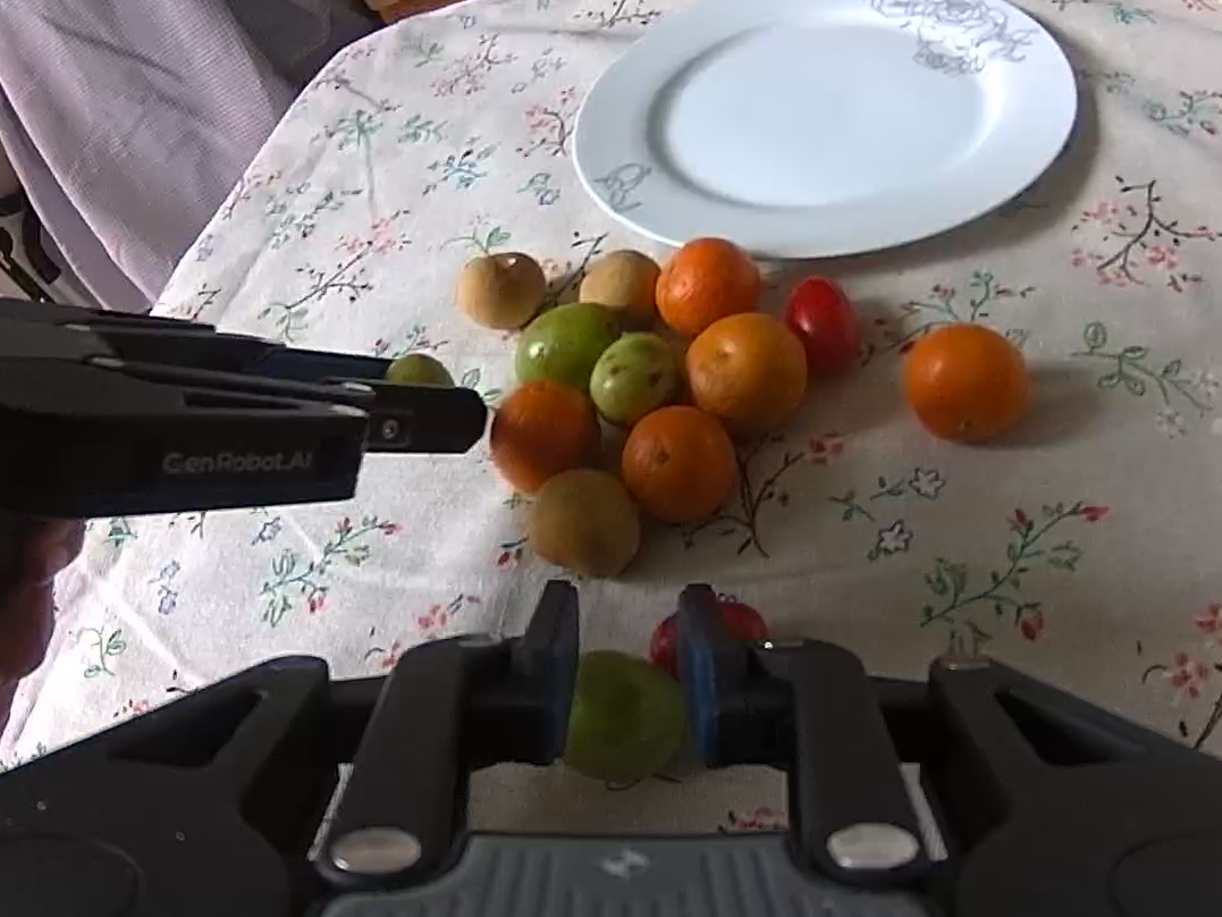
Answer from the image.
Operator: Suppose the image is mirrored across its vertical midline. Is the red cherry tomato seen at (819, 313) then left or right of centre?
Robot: left
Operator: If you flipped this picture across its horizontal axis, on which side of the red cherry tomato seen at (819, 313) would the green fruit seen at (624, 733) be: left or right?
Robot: left
